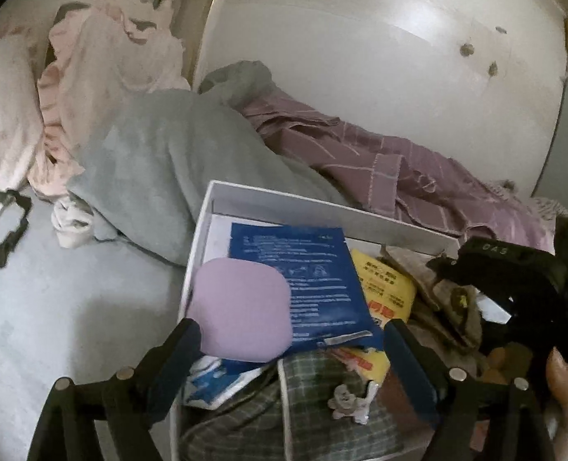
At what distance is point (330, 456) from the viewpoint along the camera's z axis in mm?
89

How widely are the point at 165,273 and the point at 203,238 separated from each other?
0.287ft

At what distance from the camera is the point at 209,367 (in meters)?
0.133

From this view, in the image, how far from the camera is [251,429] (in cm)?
9.4

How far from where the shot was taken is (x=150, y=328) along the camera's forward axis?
174mm

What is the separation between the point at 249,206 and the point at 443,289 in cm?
17.2

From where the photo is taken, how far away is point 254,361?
0.123 metres

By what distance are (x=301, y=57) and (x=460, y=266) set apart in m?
0.984

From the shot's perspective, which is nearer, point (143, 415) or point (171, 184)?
point (143, 415)

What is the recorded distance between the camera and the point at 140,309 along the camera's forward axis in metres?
0.187

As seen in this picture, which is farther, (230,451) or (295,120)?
(295,120)

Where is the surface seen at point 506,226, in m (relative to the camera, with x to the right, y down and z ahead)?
(0.365, -0.016, 0.297)

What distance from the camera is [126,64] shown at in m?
0.463

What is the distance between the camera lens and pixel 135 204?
0.217 meters

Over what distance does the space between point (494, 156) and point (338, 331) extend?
4.491 ft

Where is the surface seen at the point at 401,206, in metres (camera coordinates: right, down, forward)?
(0.125, -0.027, 0.248)

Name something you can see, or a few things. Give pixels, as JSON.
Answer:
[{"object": "pale grey-blue bed sheet", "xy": [36, 326]}]

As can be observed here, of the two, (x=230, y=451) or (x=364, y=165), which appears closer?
(x=230, y=451)
